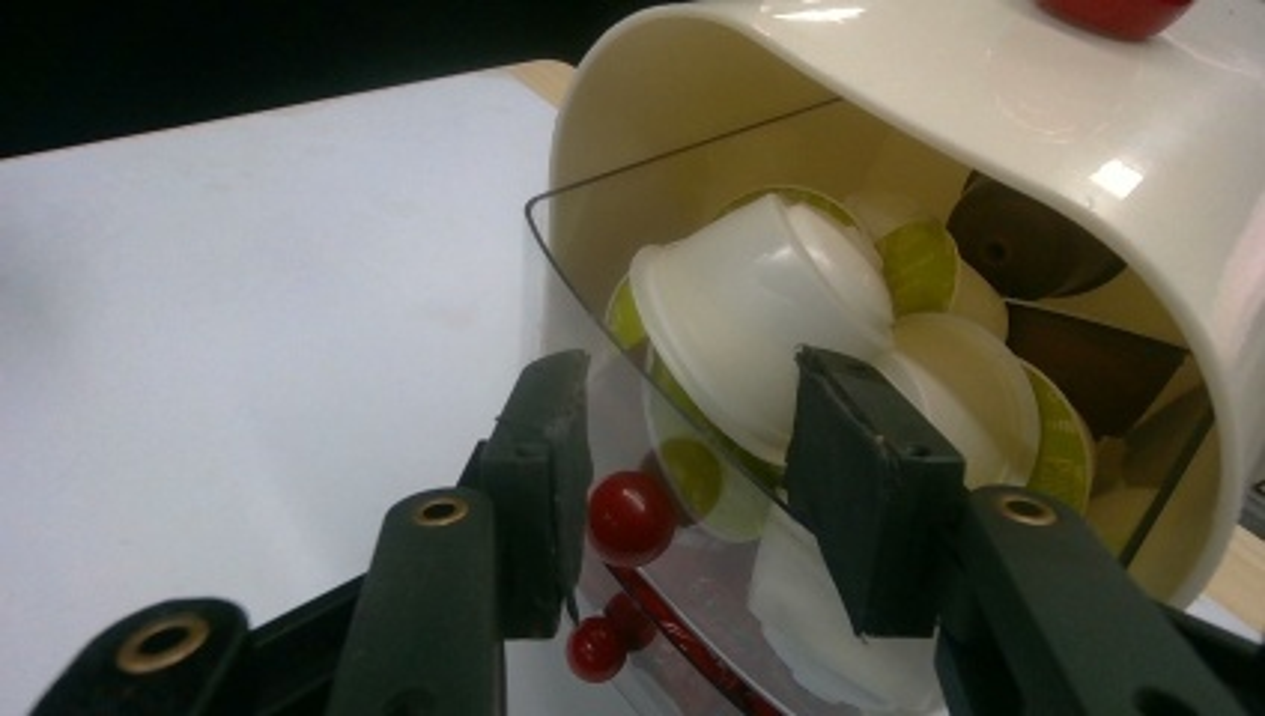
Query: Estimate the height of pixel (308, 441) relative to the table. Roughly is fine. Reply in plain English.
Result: It's 0.00 metres up.
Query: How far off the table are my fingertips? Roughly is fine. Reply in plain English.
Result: I'd estimate 0.16 metres.
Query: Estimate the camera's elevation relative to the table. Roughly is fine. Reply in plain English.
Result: It's 0.24 metres up.
